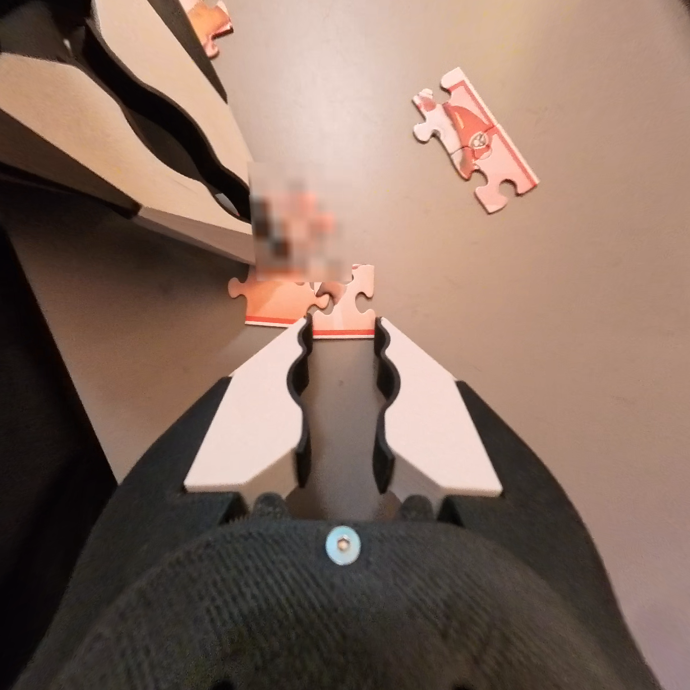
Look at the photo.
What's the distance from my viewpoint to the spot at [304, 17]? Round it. 16 centimeters.
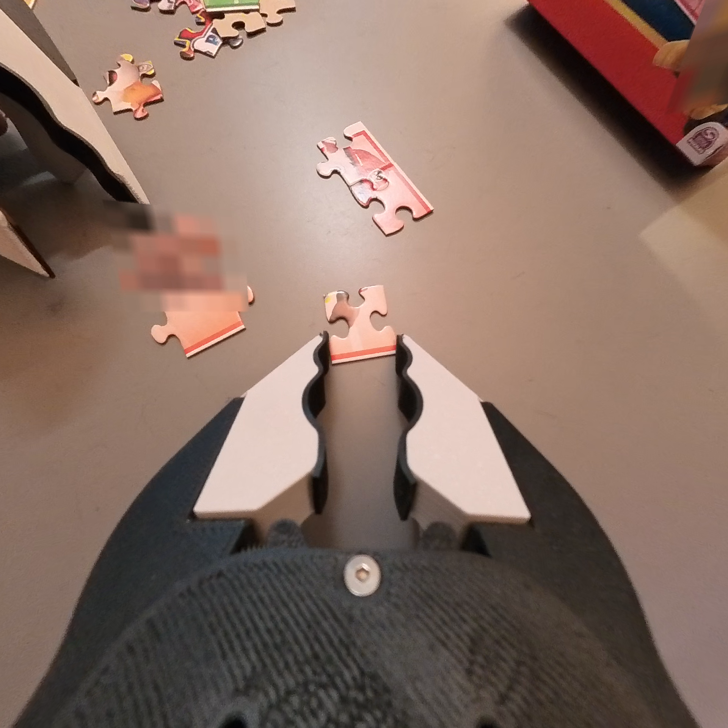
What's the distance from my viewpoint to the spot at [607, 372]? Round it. 15 centimeters.
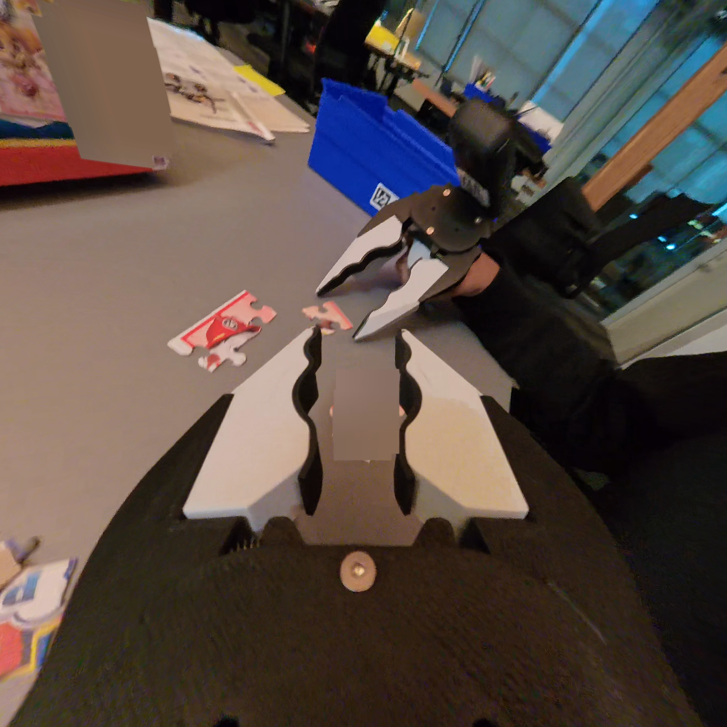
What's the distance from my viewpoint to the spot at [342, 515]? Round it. 18 centimeters.
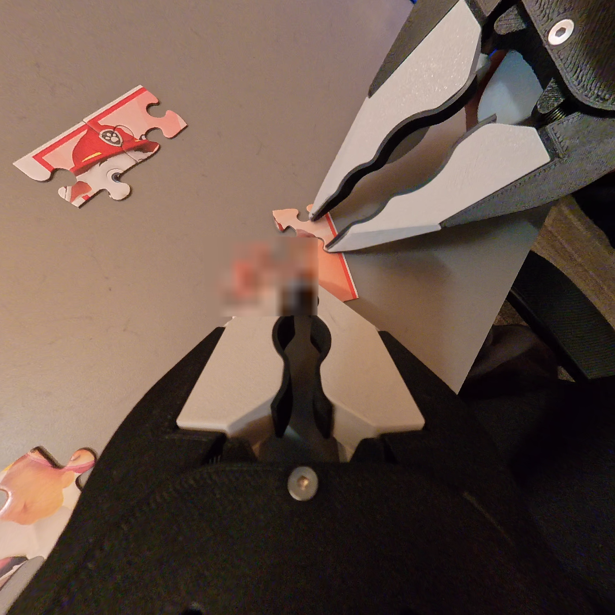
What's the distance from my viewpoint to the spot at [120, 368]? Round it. 12 centimeters.
